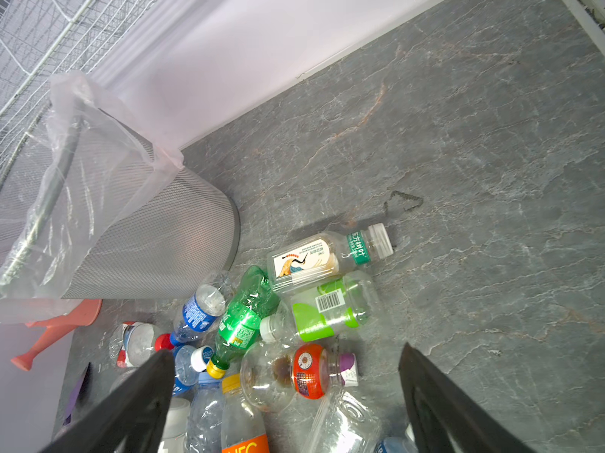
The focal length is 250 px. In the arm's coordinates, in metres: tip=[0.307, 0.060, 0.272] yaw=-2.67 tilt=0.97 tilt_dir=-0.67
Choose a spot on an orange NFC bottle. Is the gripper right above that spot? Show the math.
Orange NFC bottle: at (243, 436)
Going straight down, the gripper lands at: (397, 337)
Gap right in the picture: about -0.190 m
Gap up in the picture: about -0.109 m
Picture right, in the arm's axes = (cos(yaw), sin(yaw)) = (cos(-2.67), sin(-2.67)) = (-0.891, -0.454)
Picture up, in the arm's axes = (-sin(yaw), cos(yaw)) = (0.454, -0.891)
Move = gap right * picture right + gap up * picture up = -0.190 * (-0.891, -0.454) + (-0.109) * (0.454, -0.891) = (0.120, 0.183) m
Goal = tip + move = (0.307, 0.060) + (0.120, 0.183) = (0.427, 0.243) m
Length of the move = sqrt(0.120^2 + 0.183^2) = 0.219 m
Lined up (within 0.02 m)? 0.219 >= 0.02, so no
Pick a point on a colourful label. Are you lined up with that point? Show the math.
Colourful label: at (357, 244)
Going straight down, the gripper lands at: (397, 337)
Gap right in the picture: about -0.024 m
Gap up in the picture: about 0.100 m
Picture right, in the arm's axes = (cos(yaw), sin(yaw)) = (cos(-2.67), sin(-2.67)) = (-0.891, -0.454)
Picture up, in the arm's axes = (-sin(yaw), cos(yaw)) = (0.454, -0.891)
Move = gap right * picture right + gap up * picture up = -0.024 * (-0.891, -0.454) + 0.100 * (0.454, -0.891) = (0.067, -0.078) m
Goal = tip + move = (0.307, 0.060) + (0.067, -0.078) = (0.374, -0.018) m
Length of the move = sqrt(0.067^2 + (-0.078)^2) = 0.103 m
Lined up (within 0.02 m)? 0.103 >= 0.02, so no
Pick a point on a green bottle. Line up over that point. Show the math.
Green bottle: at (253, 304)
Going straight down, the gripper lands at: (397, 337)
Gap right in the picture: about -0.179 m
Gap up in the picture: about 0.039 m
Picture right, in the arm's axes = (cos(yaw), sin(yaw)) = (cos(-2.67), sin(-2.67)) = (-0.891, -0.454)
Picture up, in the arm's axes = (-sin(yaw), cos(yaw)) = (0.454, -0.891)
Move = gap right * picture right + gap up * picture up = -0.179 * (-0.891, -0.454) + 0.039 * (0.454, -0.891) = (0.177, 0.047) m
Goal = tip + move = (0.307, 0.060) + (0.177, 0.047) = (0.484, 0.107) m
Length of the move = sqrt(0.177^2 + 0.047^2) = 0.183 m
Already lined up (within 0.02 m)? 0.183 >= 0.02, so no
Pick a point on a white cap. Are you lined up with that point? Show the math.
White cap: at (377, 230)
Going straight down, the gripper lands at: (397, 337)
Gap right in the picture: about 0.001 m
Gap up in the picture: about 0.114 m
Picture right, in the arm's axes = (cos(yaw), sin(yaw)) = (cos(-2.67), sin(-2.67)) = (-0.891, -0.454)
Picture up, in the arm's axes = (-sin(yaw), cos(yaw)) = (0.454, -0.891)
Move = gap right * picture right + gap up * picture up = 0.001 * (-0.891, -0.454) + 0.114 * (0.454, -0.891) = (0.051, -0.102) m
Goal = tip + move = (0.307, 0.060) + (0.051, -0.102) = (0.358, -0.042) m
Length of the move = sqrt(0.051^2 + (-0.102)^2) = 0.114 m
Lined up (within 0.02 m)? 0.114 >= 0.02, so no
